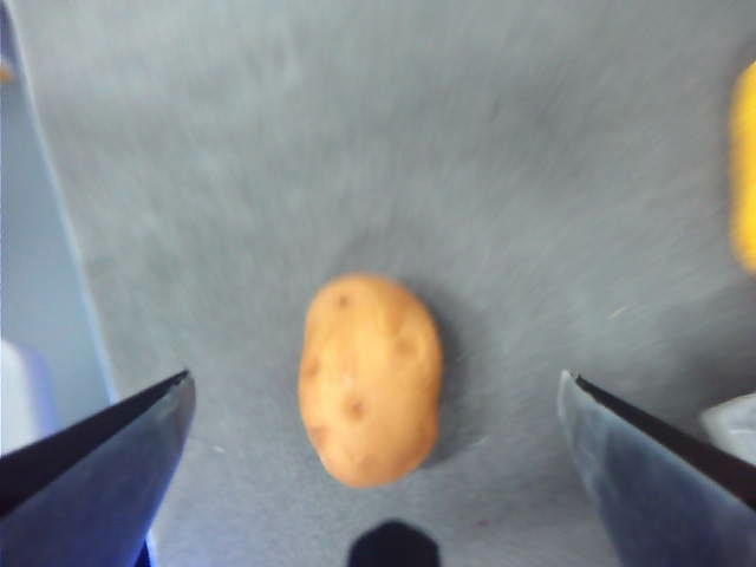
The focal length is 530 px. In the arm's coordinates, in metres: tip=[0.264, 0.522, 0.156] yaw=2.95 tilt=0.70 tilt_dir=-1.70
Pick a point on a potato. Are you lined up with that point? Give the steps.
Potato: pixel (370, 377)
Spot straight below the gripper: (394, 413)
Error right in the image ≈ -0.010 m
Error up in the image ≈ 0.013 m
Image right, in the arm's axes = (cos(yaw), sin(yaw)) = (cos(2.95), sin(2.95)) = (-0.982, 0.190)
Image up, in the arm's axes = (-sin(yaw), cos(yaw)) = (-0.190, -0.982)
Move = error right × image right + error up × image up = -0.010 × (-0.982, 0.190) + 0.013 × (-0.190, -0.982) = (0.007, -0.015) m
New position = tip + move = (0.264, 0.522) + (0.007, -0.015) = (0.271, 0.507) m
Distance to move = √(0.007² + (-0.015)²) = 0.017 m
Lined up (within 0.02 m)? 0.017 < 0.02, so yes
